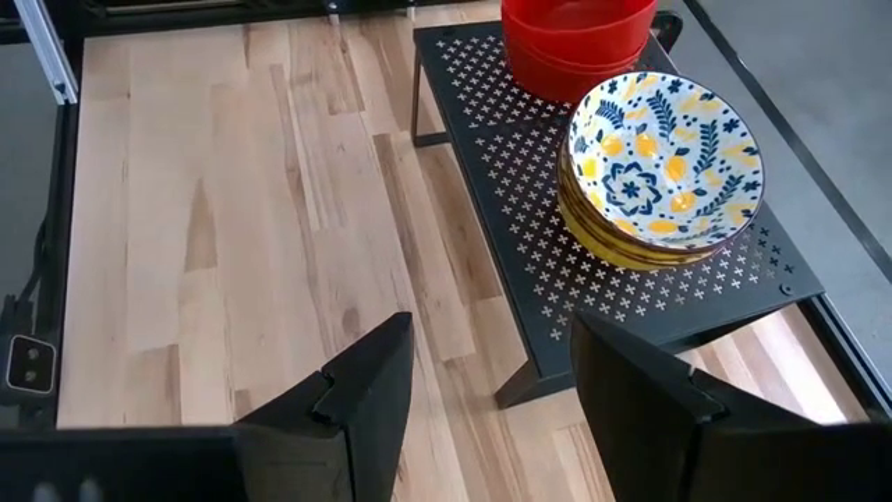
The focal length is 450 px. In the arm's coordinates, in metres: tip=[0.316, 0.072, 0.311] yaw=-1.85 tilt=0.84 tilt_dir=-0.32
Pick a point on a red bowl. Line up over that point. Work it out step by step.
Red bowl: pixel (590, 32)
Going straight down, the gripper lands at: (451, 446)
Gap right in the image ≈ 0.092 m
Gap up in the image ≈ 0.262 m
Image right, in the arm's axes = (cos(yaw), sin(yaw)) = (cos(-1.85), sin(-1.85)) = (-0.276, -0.961)
Image up, in the arm's axes = (-sin(yaw), cos(yaw)) = (0.961, -0.276)
Move = gap right * image right + gap up * image up = 0.092 * (-0.276, -0.961) + 0.262 * (0.961, -0.276) = (0.226, -0.161) m
Goal = tip + move = (0.316, 0.072) + (0.226, -0.161) = (0.542, -0.089) m
Length of the move = sqrt(0.226^2 + (-0.161)^2) = 0.277 m
Already lined up (within 0.02 m)? 0.277 >= 0.02, so no
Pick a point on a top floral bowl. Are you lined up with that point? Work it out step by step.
Top floral bowl: pixel (661, 144)
Going straight down, the gripper lands at: (451, 446)
Gap right in the image ≈ 0.137 m
Gap up in the image ≈ 0.176 m
Image right, in the arm's axes = (cos(yaw), sin(yaw)) = (cos(-1.85), sin(-1.85)) = (-0.276, -0.961)
Image up, in the arm's axes = (-sin(yaw), cos(yaw)) = (0.961, -0.276)
Move = gap right * image right + gap up * image up = 0.137 * (-0.276, -0.961) + 0.176 * (0.961, -0.276) = (0.131, -0.180) m
Goal = tip + move = (0.316, 0.072) + (0.131, -0.180) = (0.447, -0.108) m
Length of the move = sqrt(0.131^2 + (-0.180)^2) = 0.223 m
Lined up (within 0.02 m)? 0.223 >= 0.02, so no
